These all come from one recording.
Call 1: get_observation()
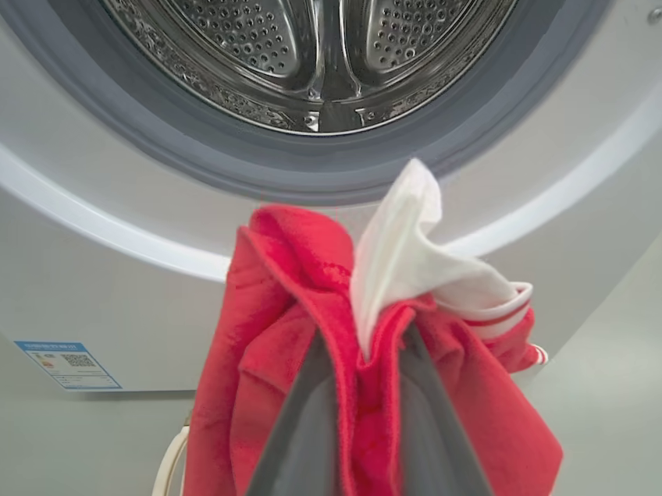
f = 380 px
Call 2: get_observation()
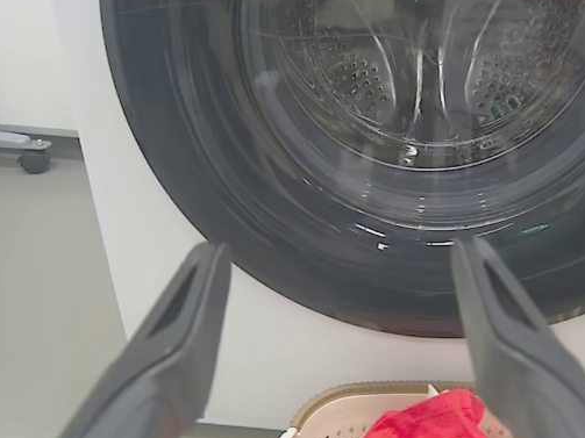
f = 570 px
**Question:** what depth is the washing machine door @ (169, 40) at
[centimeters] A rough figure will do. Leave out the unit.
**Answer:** 43

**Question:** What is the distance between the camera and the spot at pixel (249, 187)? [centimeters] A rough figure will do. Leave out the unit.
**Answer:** 47

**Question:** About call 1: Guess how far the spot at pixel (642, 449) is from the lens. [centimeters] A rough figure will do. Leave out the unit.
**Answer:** 51

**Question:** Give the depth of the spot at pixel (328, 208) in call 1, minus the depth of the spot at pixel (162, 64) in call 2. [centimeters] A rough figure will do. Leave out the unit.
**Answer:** -13

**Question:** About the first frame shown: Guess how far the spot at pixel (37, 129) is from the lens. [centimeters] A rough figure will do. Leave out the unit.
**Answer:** 25

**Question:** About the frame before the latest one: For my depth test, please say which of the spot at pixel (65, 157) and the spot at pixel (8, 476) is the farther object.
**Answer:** spot at pixel (8, 476)

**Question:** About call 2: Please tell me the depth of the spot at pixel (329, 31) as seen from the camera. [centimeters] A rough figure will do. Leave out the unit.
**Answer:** 45

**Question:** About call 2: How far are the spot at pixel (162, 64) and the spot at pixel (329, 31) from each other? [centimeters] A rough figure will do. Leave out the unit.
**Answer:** 13

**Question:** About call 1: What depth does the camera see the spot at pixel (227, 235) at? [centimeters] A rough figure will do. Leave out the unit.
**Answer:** 31

